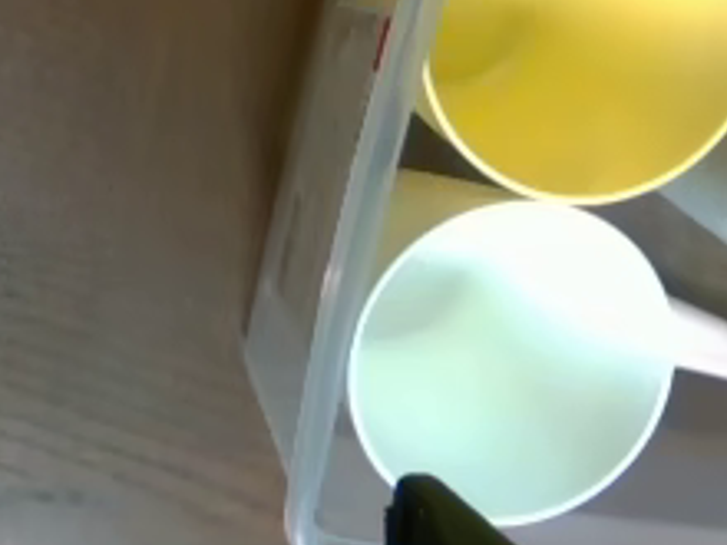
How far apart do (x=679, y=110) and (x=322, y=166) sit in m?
0.081

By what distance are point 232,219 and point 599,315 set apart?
0.347 ft

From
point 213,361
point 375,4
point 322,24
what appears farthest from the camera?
point 213,361

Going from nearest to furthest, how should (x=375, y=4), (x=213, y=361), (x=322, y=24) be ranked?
(x=375, y=4) → (x=322, y=24) → (x=213, y=361)

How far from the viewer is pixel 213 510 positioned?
34.2 cm

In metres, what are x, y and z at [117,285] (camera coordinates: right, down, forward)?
(-0.072, 0.004, 0.310)

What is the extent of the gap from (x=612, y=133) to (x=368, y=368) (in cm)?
8.0

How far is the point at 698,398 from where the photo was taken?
15.12 inches

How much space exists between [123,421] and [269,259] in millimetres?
67

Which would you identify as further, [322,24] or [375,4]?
[322,24]

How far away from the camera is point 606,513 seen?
38.7 cm

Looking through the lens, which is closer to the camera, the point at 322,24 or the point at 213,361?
the point at 322,24

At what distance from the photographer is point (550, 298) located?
10.42 inches

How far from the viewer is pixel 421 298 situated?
0.857 ft

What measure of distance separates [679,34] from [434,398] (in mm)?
101

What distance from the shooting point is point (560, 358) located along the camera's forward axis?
27.2 centimetres

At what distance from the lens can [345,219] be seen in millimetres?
223

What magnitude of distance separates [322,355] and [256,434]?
116mm

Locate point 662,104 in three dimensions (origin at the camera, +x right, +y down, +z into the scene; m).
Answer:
(0.066, -0.039, 0.264)

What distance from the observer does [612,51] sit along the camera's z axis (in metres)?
0.282

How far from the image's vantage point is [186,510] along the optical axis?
1.112 ft

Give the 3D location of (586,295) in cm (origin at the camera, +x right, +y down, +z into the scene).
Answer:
(4.9, 0.4, 26.4)
